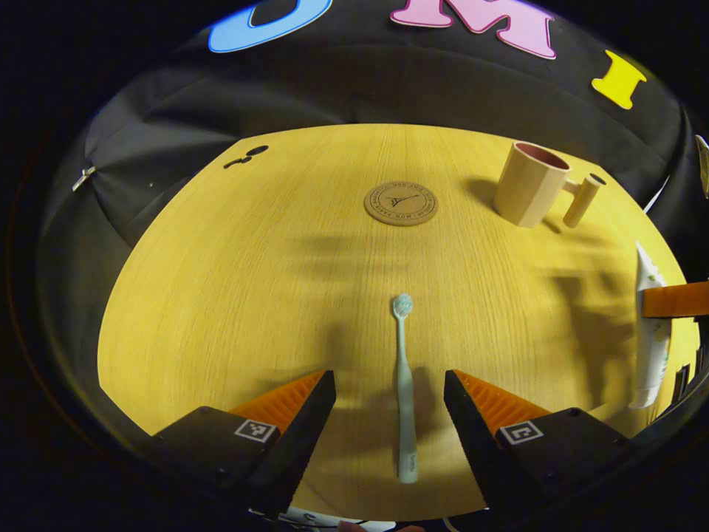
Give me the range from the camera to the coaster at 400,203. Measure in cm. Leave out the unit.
29.5

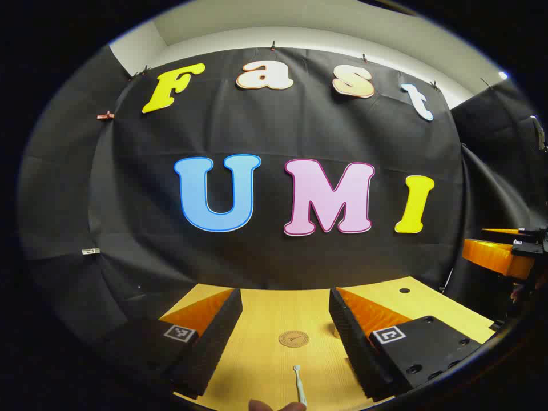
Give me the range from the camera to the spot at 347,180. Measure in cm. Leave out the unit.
65.3

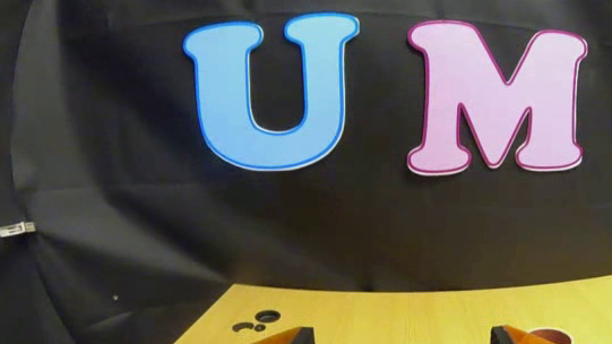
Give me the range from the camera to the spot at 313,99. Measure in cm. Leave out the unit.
64.1

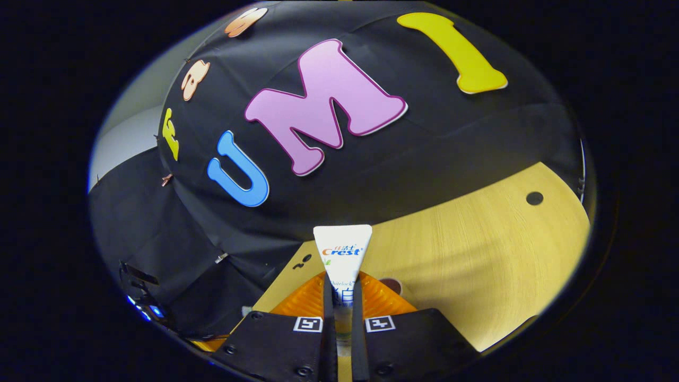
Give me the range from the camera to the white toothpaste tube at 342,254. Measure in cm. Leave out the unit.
11.3

